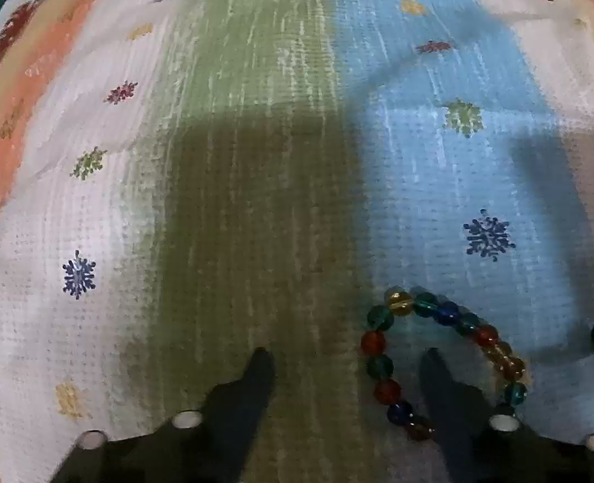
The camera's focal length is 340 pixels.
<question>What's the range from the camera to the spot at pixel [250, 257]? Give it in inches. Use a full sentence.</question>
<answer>The range from the camera to the spot at pixel [250, 257] is 5.2 in.</answer>
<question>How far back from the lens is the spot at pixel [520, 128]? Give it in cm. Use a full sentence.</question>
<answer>The estimated depth of the spot at pixel [520, 128] from the camera is 13.7 cm.</answer>
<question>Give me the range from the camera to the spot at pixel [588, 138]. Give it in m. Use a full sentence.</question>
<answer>The spot at pixel [588, 138] sits 0.131 m from the camera.</answer>
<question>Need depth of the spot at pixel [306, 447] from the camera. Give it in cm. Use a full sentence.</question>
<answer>In camera coordinates, the spot at pixel [306, 447] has a depth of 10.4 cm.</answer>
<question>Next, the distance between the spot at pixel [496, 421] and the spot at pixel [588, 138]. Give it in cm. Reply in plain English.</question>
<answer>Straight-line distance, the spot at pixel [496, 421] to the spot at pixel [588, 138]: 16.7 cm.</answer>
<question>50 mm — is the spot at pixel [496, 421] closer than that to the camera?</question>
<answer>no</answer>
